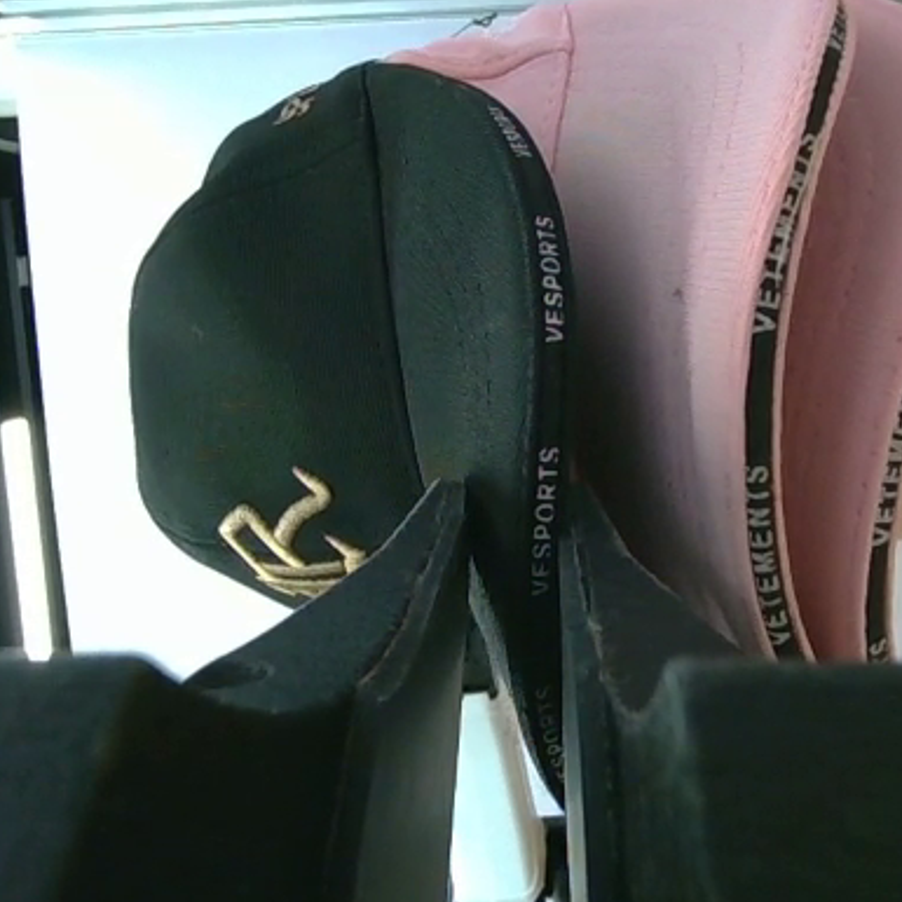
Query: If the black hat at (354, 301) is dragged toward the pink hat at (760, 137), which side of the black hat at (354, 301) trails, left or right?
A) left B) right
Result: A
Query: To avoid crossing, the arm entering from the image's right edge should take which object, the black hat at (354, 301) or the pink hat at (760, 137)?
A) the black hat B) the pink hat
Result: B
